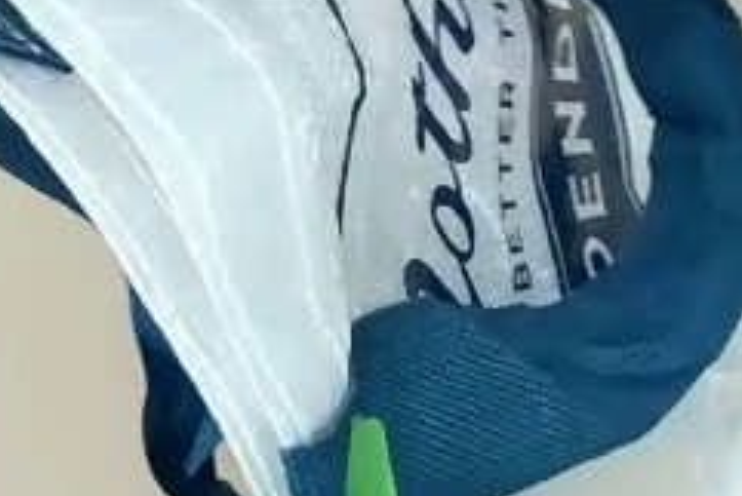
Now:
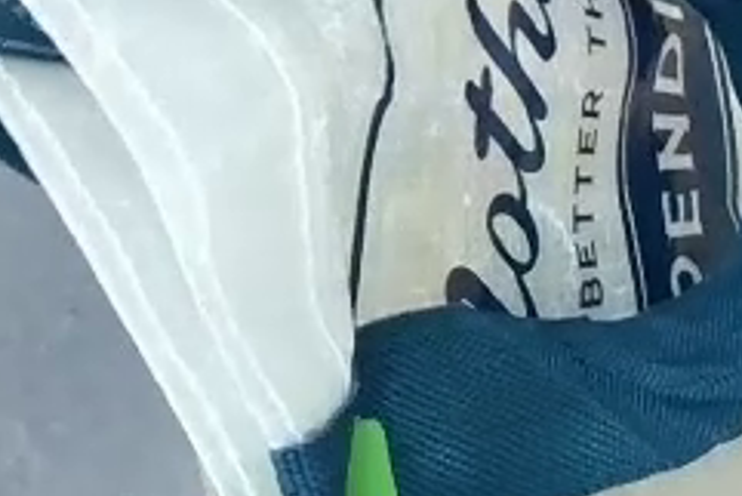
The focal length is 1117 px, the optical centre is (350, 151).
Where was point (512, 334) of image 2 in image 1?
moved
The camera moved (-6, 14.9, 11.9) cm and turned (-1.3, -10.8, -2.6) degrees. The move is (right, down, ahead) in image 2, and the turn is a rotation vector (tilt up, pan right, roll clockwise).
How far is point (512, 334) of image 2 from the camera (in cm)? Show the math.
Same point in image 1: it moved, so can't triangulate
Depth by eye ≈ 17.9 cm
